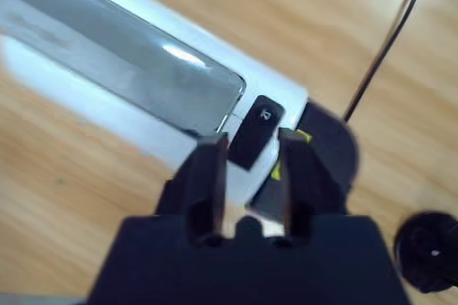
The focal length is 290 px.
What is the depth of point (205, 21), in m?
0.403
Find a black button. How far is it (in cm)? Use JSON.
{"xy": [256, 131], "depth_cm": 18.2}
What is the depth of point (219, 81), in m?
0.183
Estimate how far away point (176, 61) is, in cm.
18.1
